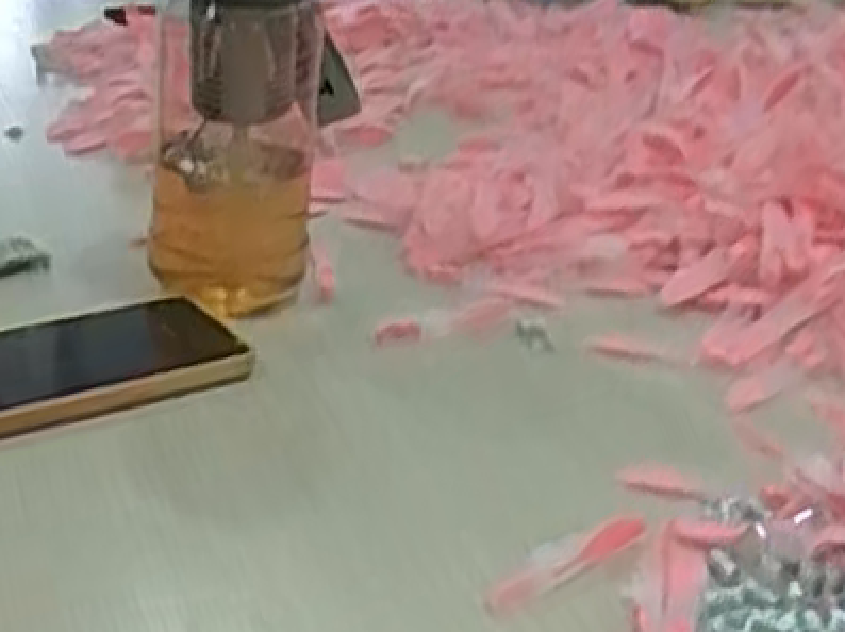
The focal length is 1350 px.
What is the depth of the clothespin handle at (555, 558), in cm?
50.5
